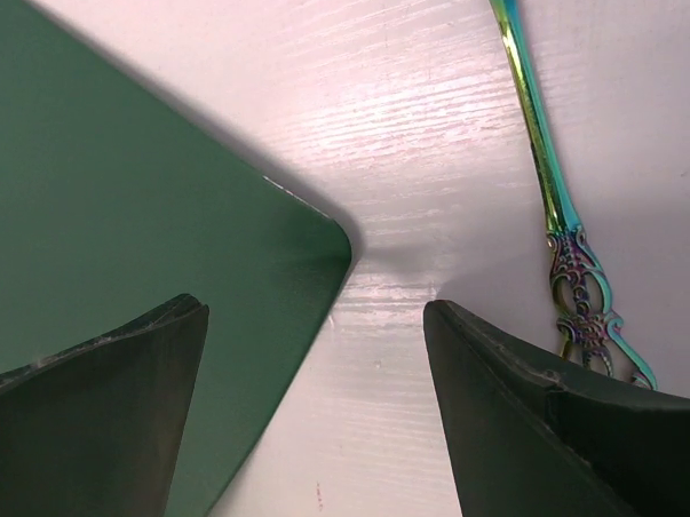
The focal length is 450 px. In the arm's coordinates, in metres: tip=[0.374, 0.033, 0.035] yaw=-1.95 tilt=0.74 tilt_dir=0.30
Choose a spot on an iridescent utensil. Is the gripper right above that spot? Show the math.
Iridescent utensil: pixel (589, 324)
Going straight down, the gripper lands at: (348, 280)
Offset right in the picture ≈ 0.080 m
Offset up in the picture ≈ 0.002 m
Picture right, in the arm's axes = (cos(yaw), sin(yaw)) = (cos(-1.95), sin(-1.95)) = (-0.370, -0.929)
Picture up, in the arm's axes = (-sin(yaw), cos(yaw)) = (0.929, -0.370)
Move = offset right × picture right + offset up × picture up = 0.080 × (-0.370, -0.929) + 0.002 × (0.929, -0.370) = (-0.028, -0.075) m
Target = tip + move = (0.374, 0.033) + (-0.028, -0.075) = (0.346, -0.042) m
Length of the move = √((-0.028)² + (-0.075)²) = 0.080 m
Lined up (within 0.02 m)? 0.080 ≥ 0.02, so no
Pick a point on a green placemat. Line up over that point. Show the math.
Green placemat: pixel (103, 209)
Going straight down, the gripper lands at: (348, 280)
Offset right in the picture ≈ -0.143 m
Offset up in the picture ≈ 0.010 m
Picture right, in the arm's axes = (cos(yaw), sin(yaw)) = (cos(-1.95), sin(-1.95)) = (-0.370, -0.929)
Picture up, in the arm's axes = (-sin(yaw), cos(yaw)) = (0.929, -0.370)
Move = offset right × picture right + offset up × picture up = -0.143 × (-0.370, -0.929) + 0.010 × (0.929, -0.370) = (0.062, 0.129) m
Target = tip + move = (0.374, 0.033) + (0.062, 0.129) = (0.436, 0.162) m
Length of the move = √(0.062² + 0.129²) = 0.143 m
Lined up to begin with (within 0.02 m)? 0.143 ≥ 0.02, so no
